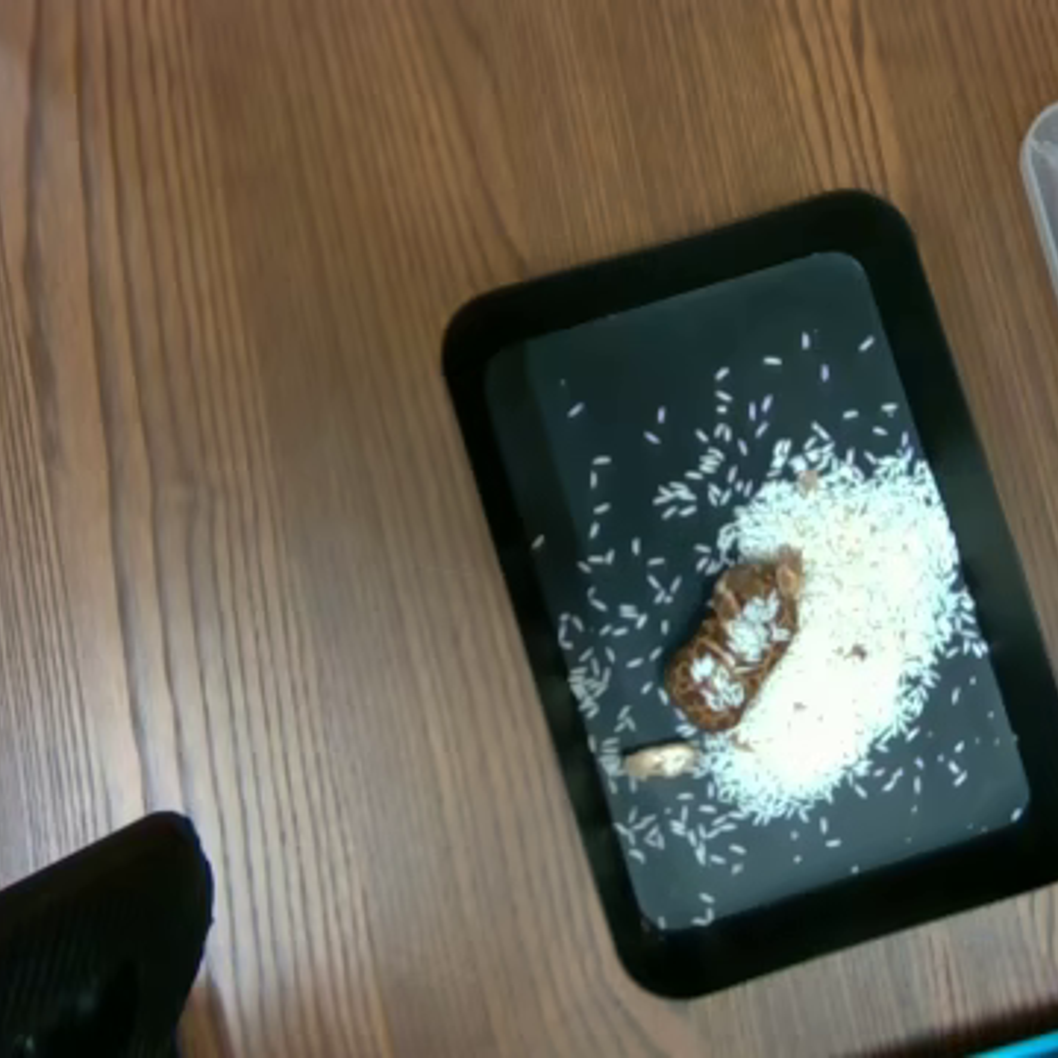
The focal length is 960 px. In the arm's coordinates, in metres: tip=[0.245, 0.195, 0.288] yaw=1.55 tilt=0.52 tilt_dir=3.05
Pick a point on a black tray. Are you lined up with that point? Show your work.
Black tray: at (601, 342)
Spot straight below the gripper: (632, 663)
Offset right in the image ≈ -0.016 m
Offset up in the image ≈ 0.132 m
Image right, in the arm's axes = (cos(yaw), sin(yaw)) = (cos(1.55), sin(1.55)) = (0.021, 1.000)
Image up, in the arm's axes = (-sin(yaw), cos(yaw)) = (-1.000, 0.021)
Move = offset right × image right + offset up × image up = -0.016 × (0.021, 1.000) + 0.132 × (-1.000, 0.021) = (-0.132, -0.013) m
Goal = tip + move = (0.245, 0.195) + (-0.132, -0.013) = (0.113, 0.182) m
Length of the move = √((-0.132)² + (-0.013)²) = 0.133 m
Lined up (within 0.02 m)? 0.133 ≥ 0.02, so no
